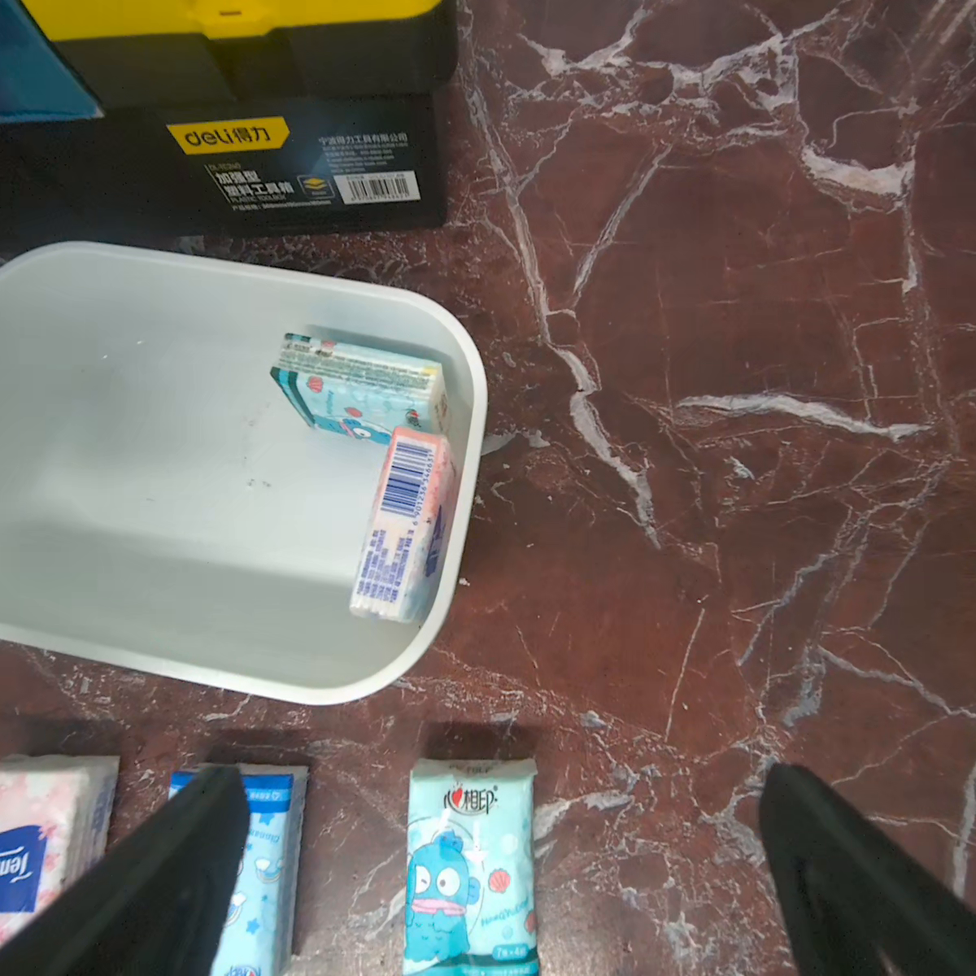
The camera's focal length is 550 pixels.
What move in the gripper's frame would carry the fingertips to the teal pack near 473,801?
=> Left 0.5 in; down 4.8 in; forward 3.3 in.
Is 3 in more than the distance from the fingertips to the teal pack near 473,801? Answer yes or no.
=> No.
